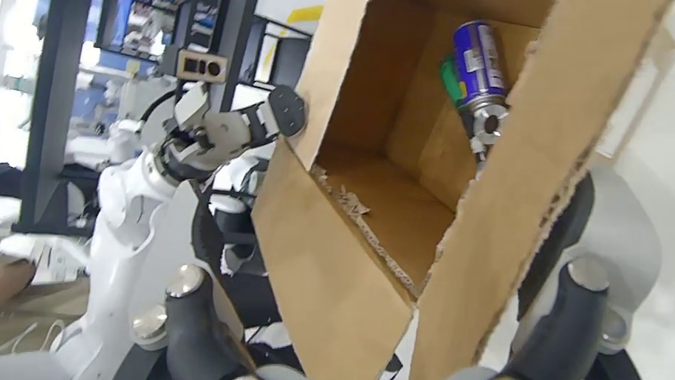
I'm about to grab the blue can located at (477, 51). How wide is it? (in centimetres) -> 4.6
